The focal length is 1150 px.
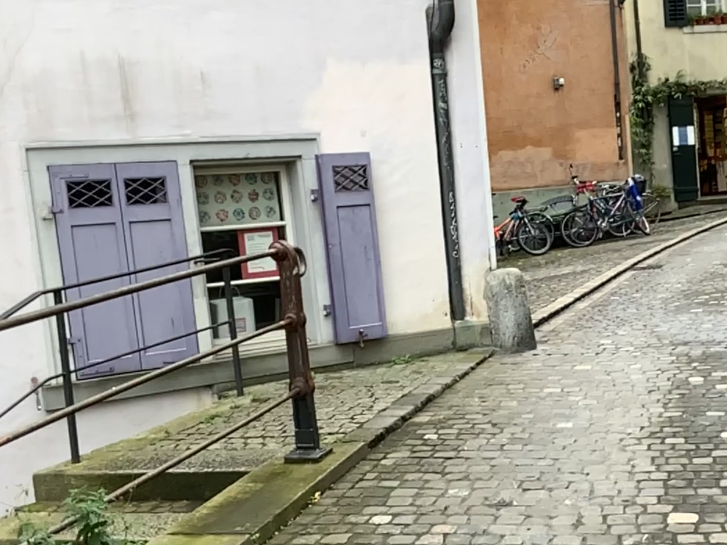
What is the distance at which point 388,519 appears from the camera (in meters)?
4.22

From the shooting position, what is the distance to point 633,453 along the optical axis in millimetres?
4709

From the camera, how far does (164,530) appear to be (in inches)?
155

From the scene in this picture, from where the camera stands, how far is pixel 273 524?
14.0ft
